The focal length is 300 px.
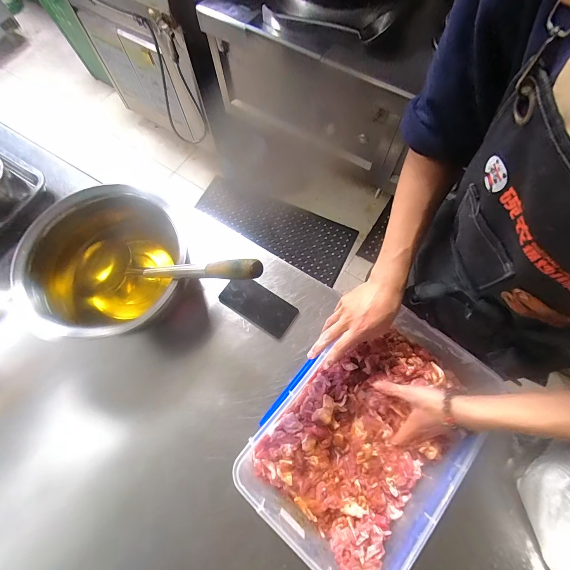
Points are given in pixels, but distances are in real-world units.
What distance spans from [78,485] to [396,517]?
1.897 feet

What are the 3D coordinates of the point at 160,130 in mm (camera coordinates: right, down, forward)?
(-887, -1099, 2108)

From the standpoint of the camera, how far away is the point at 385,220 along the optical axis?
1580 millimetres

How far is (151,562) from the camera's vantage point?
509 mm

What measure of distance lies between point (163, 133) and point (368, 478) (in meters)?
2.438

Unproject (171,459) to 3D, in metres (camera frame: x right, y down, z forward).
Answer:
(-0.211, 0.324, 0.549)

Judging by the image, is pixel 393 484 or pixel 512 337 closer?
pixel 512 337

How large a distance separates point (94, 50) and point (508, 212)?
2.540m

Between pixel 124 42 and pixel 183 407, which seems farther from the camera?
pixel 124 42

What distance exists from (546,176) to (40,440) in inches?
33.42

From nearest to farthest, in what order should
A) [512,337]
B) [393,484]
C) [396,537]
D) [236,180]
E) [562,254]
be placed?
1. [562,254]
2. [512,337]
3. [396,537]
4. [393,484]
5. [236,180]

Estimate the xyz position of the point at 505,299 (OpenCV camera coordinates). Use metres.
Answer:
(0.250, 0.016, 0.337)

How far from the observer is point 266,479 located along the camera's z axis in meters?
0.473

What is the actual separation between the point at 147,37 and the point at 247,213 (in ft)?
3.739

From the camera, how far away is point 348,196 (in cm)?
167.7

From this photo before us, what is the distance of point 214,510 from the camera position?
51.7cm

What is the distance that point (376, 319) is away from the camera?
1.449 feet

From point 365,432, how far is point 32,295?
602 millimetres

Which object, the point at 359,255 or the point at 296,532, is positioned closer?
the point at 296,532

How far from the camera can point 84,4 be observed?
1650mm

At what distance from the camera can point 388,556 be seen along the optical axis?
39.9 centimetres

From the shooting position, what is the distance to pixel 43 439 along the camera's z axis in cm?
57.6

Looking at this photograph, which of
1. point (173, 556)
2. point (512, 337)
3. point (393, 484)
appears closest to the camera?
point (512, 337)
